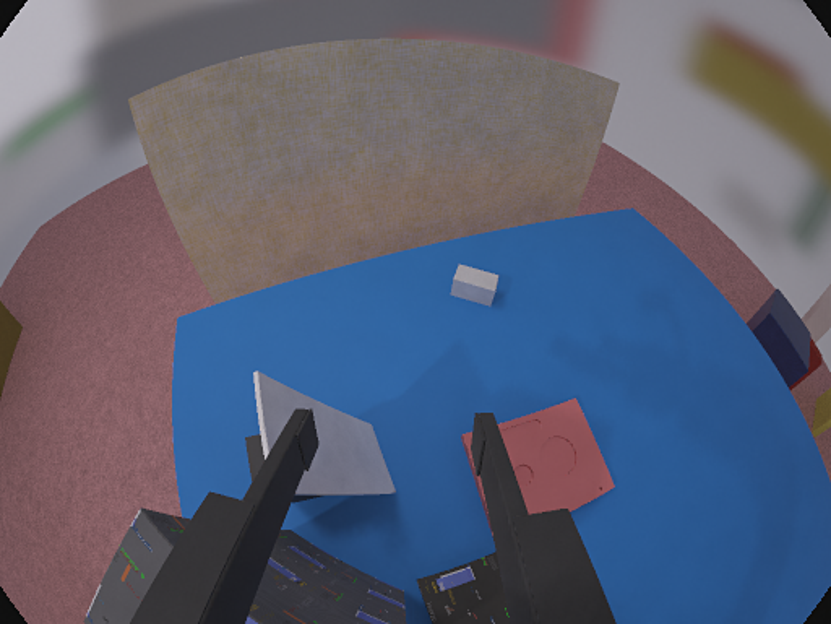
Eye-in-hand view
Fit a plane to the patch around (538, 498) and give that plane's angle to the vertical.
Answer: 90 degrees
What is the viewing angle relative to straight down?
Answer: 40 degrees
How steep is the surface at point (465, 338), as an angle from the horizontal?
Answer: 0 degrees
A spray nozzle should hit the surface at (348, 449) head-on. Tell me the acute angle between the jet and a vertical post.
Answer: 67 degrees
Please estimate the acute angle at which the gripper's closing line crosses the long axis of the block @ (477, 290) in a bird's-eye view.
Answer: 19 degrees
